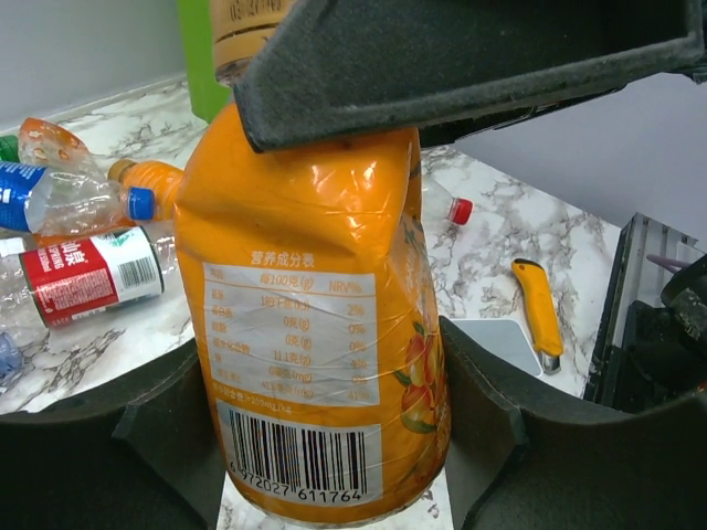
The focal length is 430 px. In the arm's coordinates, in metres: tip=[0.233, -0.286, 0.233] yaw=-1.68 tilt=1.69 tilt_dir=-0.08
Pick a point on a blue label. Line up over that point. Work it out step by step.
Blue label: pixel (18, 177)
Spot straight below the gripper: (292, 524)
Offset right in the picture ≈ -0.264 m
Offset up in the picture ≈ 0.222 m
Picture right, in the arm's axes = (cos(yaw), sin(yaw)) = (cos(-1.68), sin(-1.68)) = (-0.109, -0.994)
Picture up, in the arm's axes = (-sin(yaw), cos(yaw)) = (0.994, -0.109)
Move = offset right × picture right + offset up × picture up = -0.264 × (-0.109, -0.994) + 0.222 × (0.994, -0.109) = (0.249, 0.238) m
Target = tip + move = (0.233, -0.286) + (0.249, 0.238) = (0.482, -0.048) m
Length of the move = √(0.249² + 0.238²) = 0.344 m
Lined up before the move (within 0.02 m)? 0.344 ≥ 0.02, so no
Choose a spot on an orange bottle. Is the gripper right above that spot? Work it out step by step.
Orange bottle: pixel (156, 176)
Spot straight below the gripper: (292, 524)
Offset right in the picture ≈ -0.171 m
Offset up in the picture ≈ 0.279 m
Picture right, in the arm's axes = (cos(yaw), sin(yaw)) = (cos(-1.68), sin(-1.68)) = (-0.109, -0.994)
Picture up, in the arm's axes = (-sin(yaw), cos(yaw)) = (0.994, -0.109)
Move = offset right × picture right + offset up × picture up = -0.171 × (-0.109, -0.994) + 0.279 × (0.994, -0.109) = (0.296, 0.140) m
Target = tip + move = (0.233, -0.286) + (0.296, 0.140) = (0.529, -0.146) m
Length of the move = √(0.296² + 0.140²) = 0.327 m
Lined up (within 0.02 m)? 0.327 ≥ 0.02, so no
